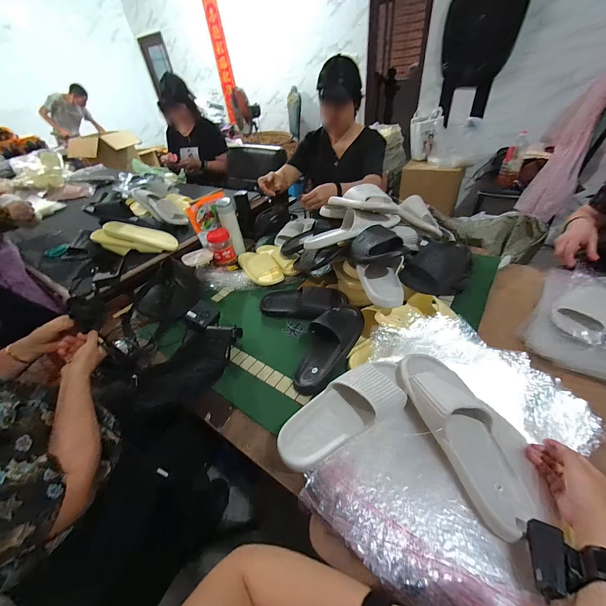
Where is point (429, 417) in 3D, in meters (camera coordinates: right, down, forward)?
(0.215, 0.195, 0.457)

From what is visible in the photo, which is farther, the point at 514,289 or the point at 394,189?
the point at 394,189

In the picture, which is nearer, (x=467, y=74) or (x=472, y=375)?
(x=472, y=375)

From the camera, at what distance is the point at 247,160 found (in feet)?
5.402

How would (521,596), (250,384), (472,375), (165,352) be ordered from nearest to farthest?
(521,596) → (472,375) → (250,384) → (165,352)

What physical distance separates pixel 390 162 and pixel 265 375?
2063 mm

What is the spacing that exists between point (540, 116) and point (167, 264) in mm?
2130

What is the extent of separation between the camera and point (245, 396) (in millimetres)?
624

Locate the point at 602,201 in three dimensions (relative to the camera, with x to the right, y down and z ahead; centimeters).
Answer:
(90.3, -30.5, 80.8)

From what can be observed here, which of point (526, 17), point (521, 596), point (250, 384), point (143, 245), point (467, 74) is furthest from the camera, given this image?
point (467, 74)

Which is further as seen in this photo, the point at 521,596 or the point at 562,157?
the point at 562,157

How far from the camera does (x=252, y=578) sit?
0.276 metres

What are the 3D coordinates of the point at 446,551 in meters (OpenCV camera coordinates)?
(0.192, 0.333, 0.358)

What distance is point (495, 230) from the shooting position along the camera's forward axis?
1044 millimetres

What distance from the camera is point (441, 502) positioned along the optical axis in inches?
15.66

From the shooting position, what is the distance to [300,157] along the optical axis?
1289mm

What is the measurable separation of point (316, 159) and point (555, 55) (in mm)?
1411

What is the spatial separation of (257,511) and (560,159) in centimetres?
225.3

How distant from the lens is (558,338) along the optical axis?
612 mm

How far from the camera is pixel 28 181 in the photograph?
57.72 inches

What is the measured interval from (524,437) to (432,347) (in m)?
0.208

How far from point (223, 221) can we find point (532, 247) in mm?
1135

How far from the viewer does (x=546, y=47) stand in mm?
1418
